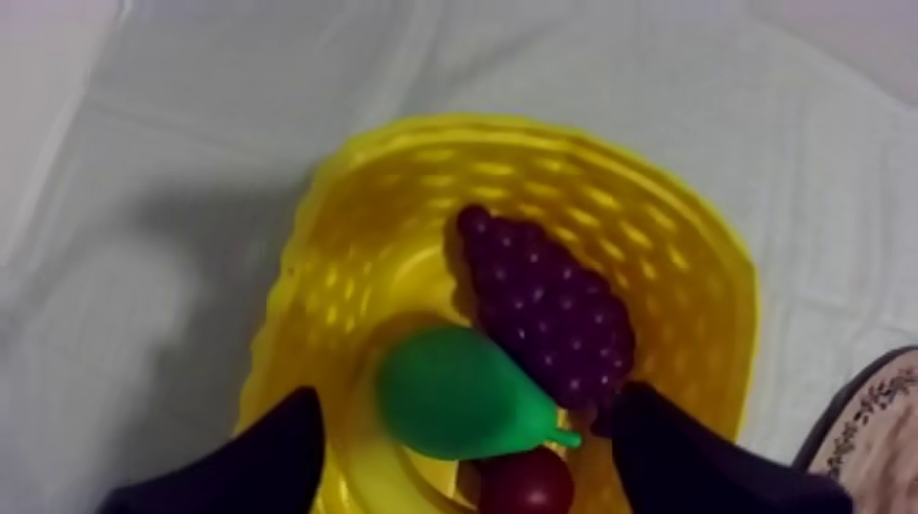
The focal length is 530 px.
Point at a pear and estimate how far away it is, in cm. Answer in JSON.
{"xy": [458, 397], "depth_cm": 23.3}
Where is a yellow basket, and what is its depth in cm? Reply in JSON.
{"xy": [683, 245], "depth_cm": 22.9}
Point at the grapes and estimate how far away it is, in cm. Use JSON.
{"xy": [547, 308], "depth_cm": 25.1}
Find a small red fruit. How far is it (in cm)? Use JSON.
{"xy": [526, 480], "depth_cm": 23.7}
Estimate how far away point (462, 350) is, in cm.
24.5
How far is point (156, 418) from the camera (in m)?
0.28
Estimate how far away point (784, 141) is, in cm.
33.8
